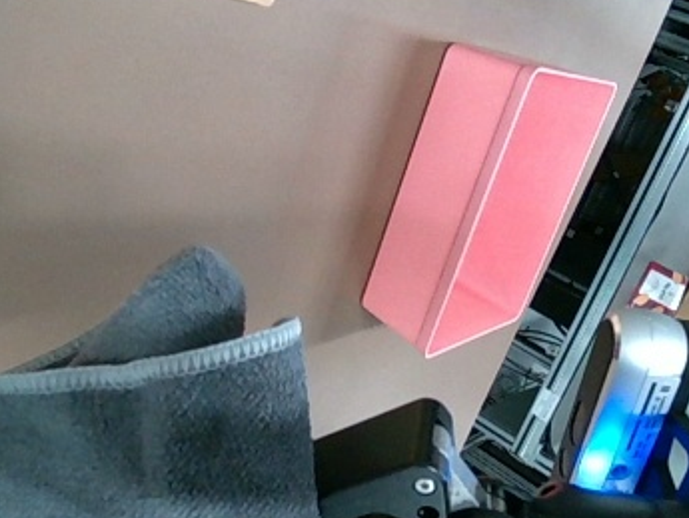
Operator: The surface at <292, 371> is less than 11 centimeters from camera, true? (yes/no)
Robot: no
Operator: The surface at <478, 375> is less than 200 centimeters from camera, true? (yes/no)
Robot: yes
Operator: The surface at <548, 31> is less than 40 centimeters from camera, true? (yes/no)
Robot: no
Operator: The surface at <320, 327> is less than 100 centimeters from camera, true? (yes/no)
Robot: yes
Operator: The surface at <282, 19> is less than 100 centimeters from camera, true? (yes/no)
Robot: yes
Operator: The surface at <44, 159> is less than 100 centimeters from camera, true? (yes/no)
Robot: yes
